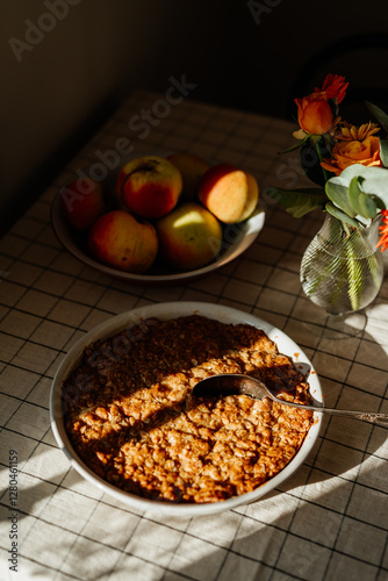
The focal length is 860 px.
What distance is the apple located at column 123, row 242 from the camera at in cm? Approximately 95.3 centimetres
distance from camera to the apple crumble located at column 179, row 424 in cm? Approximately 83.8 centimetres
depth check: the surface at column 88, row 9 vs the glass vase located at column 343, row 266, which is farther The surface at column 88, row 9
Need depth of the white ceramic bowl located at column 173, row 314 from the camera. I need it in cm. Approximately 92.7 centimetres
What's the depth of the bowl of apple located at column 158, row 217 in this frame in cm? Approximately 99.7 centimetres
Length of the straight line joining the bowl of apple located at column 158, row 217 and the glass vase located at column 343, row 266 in cm? Approximately 23.8 centimetres
Distance between the white ceramic bowl located at column 173, row 314 and the apple crumble located at column 179, row 424 please
I need it in cm. Approximately 13.8 centimetres
